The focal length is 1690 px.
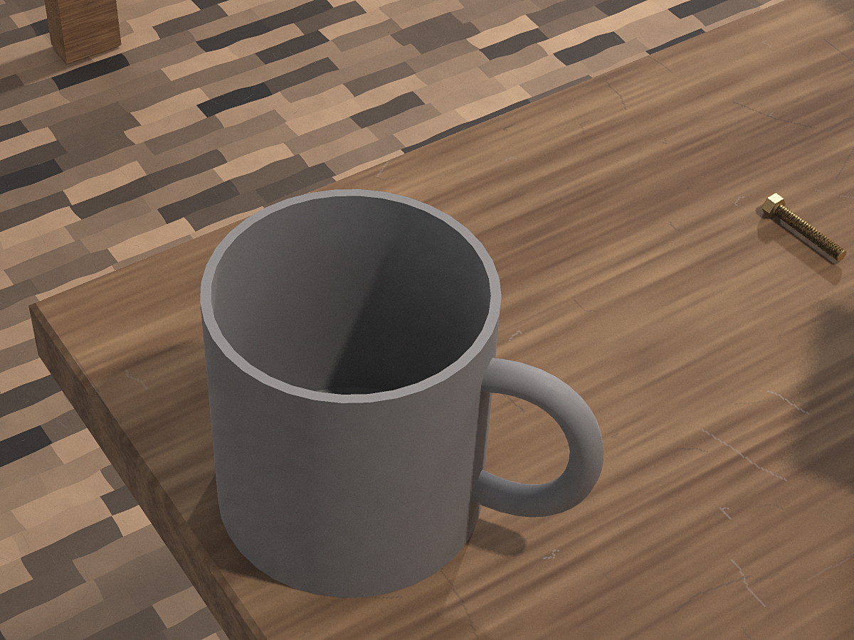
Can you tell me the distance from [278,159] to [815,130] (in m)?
1.225

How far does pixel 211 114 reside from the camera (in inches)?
74.98

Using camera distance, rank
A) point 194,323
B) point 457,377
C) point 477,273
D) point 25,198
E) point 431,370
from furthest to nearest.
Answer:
point 25,198, point 194,323, point 431,370, point 477,273, point 457,377

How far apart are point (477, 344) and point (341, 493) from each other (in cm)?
5.8

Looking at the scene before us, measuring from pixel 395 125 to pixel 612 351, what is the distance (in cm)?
133.8

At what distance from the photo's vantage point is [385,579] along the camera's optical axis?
510 millimetres

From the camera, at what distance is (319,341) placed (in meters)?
0.549

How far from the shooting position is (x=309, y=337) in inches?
21.50

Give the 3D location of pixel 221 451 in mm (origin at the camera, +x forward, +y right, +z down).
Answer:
(499, -61, 39)

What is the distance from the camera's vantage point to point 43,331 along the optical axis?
0.592 m

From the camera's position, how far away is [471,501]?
51.7cm

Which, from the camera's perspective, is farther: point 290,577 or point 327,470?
point 290,577

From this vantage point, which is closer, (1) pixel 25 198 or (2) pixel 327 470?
(2) pixel 327 470

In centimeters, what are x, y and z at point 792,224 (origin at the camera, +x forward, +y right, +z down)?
(63.2, 13.7, -3.6)

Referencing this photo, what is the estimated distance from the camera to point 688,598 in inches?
20.41

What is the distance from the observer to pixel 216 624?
1.437 m

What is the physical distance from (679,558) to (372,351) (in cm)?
11.9
